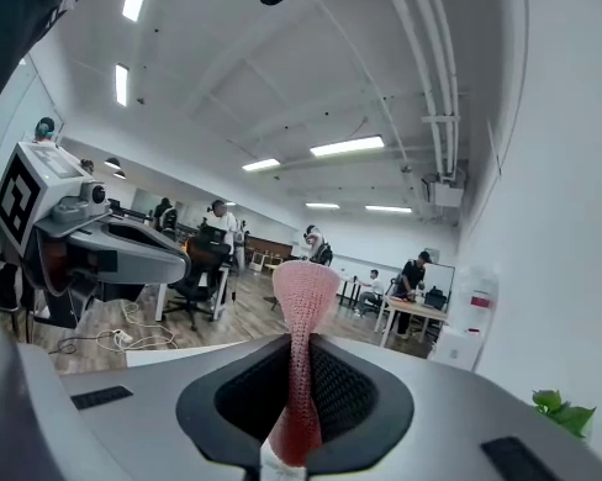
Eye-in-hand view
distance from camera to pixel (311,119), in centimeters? ~315.1 centimeters
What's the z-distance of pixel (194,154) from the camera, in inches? ~172.4 inches
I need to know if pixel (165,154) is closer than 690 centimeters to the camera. Yes
